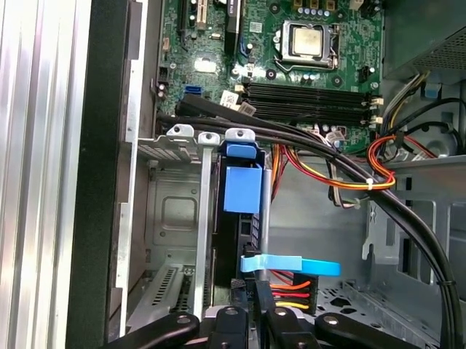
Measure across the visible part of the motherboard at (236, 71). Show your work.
Real size ~ 24.5 cm
Edges: (158, 69), (380, 76)
Size in pixels = sqrt((380 - 158)**2 + (76 - 69)**2) = 222 px
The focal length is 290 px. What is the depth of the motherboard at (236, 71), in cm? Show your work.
Depth = focal length * real size / size in pixels = 290 * 24.5 / 222 = 32.0 cm
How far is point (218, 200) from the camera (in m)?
0.168
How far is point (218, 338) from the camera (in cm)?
9.0
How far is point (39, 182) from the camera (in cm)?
30.8
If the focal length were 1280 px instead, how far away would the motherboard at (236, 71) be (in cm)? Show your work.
Depth = focal length * real size / size in pixels = 1280 * 24.5 / 222 = 141.3 cm
